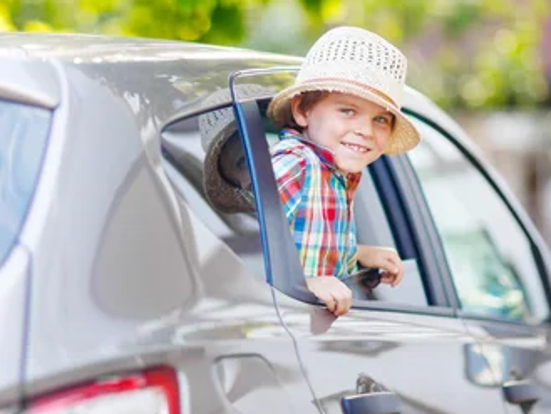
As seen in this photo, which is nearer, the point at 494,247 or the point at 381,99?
the point at 381,99

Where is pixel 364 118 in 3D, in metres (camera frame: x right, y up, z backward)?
(0.18, 0.18, -3.17)

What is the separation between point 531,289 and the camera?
4.32 m

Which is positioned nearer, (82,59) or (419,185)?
(82,59)

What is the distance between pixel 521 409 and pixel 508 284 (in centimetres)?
68

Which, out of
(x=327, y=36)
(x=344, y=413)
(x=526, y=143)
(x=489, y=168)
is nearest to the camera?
(x=344, y=413)

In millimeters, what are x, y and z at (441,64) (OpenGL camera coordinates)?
(1503, 1293, -14153)

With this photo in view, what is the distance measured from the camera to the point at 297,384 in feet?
8.33

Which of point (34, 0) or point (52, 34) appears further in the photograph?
point (34, 0)

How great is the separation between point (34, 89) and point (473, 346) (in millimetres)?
1544

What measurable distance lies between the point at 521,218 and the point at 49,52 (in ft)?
6.81

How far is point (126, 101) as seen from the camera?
2.41 meters

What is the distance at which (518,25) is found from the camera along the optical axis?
14.0m

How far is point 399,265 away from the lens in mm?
3292

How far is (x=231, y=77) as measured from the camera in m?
2.92

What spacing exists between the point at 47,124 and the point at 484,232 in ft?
7.46

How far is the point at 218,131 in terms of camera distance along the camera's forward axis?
295 cm

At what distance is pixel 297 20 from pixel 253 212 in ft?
39.2

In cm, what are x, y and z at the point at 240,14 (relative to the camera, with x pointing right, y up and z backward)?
(-15, 83, -665)

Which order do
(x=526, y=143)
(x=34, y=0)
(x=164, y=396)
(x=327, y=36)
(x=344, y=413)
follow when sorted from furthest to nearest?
(x=526, y=143), (x=34, y=0), (x=327, y=36), (x=344, y=413), (x=164, y=396)

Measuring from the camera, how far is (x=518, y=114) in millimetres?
17031

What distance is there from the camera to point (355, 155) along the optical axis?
10.3 feet

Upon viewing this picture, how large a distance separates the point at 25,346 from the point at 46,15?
6.85 metres
